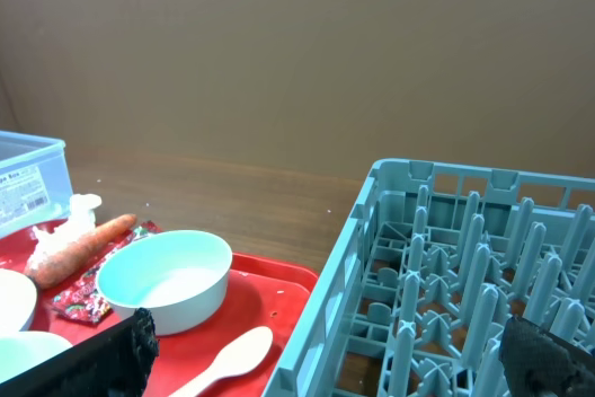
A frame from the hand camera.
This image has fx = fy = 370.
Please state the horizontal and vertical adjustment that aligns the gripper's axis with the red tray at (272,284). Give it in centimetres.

6.0 cm to the left, then 17.0 cm down

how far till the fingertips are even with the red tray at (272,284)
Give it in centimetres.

about 24.0 cm

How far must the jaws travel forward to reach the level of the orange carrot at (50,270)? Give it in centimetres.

about 22.7 cm

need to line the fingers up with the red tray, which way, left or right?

left

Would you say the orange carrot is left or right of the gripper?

left

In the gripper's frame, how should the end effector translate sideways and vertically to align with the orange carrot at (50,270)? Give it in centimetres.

28.0 cm to the left, then 14.4 cm down

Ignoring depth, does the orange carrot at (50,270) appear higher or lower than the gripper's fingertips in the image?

higher

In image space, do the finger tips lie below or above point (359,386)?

above

